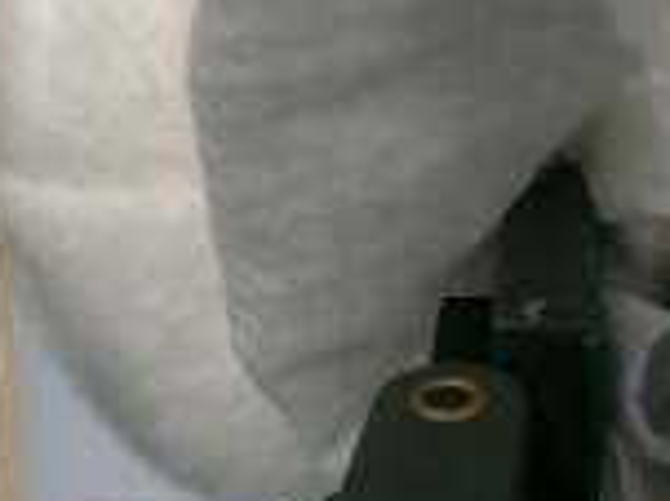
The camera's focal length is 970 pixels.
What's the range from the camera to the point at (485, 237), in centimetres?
9.6 cm
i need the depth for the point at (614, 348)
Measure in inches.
3.3 in
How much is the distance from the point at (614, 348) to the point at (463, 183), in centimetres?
2.0 cm
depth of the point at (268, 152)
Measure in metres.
0.087 m
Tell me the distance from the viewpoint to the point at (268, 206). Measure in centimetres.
9.0 cm
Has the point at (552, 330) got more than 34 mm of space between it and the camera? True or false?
True
